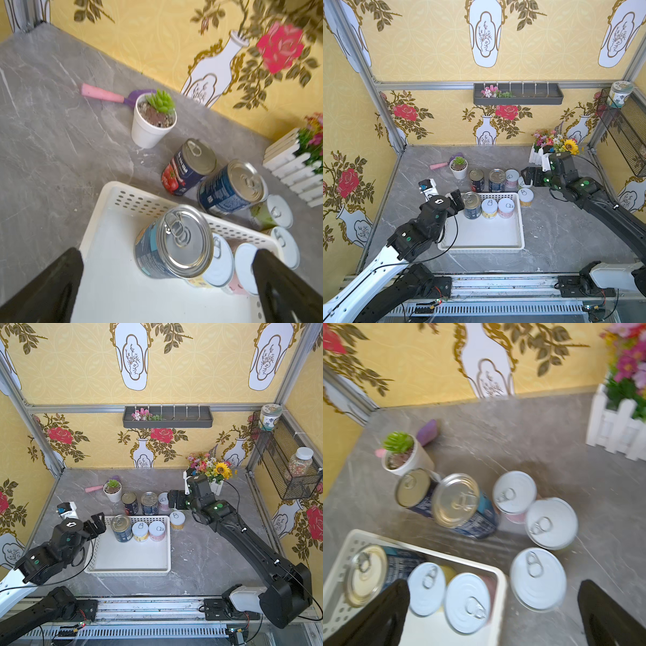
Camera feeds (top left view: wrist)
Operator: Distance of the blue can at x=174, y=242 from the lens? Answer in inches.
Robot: 9
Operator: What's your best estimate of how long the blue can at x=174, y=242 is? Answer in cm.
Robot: 12
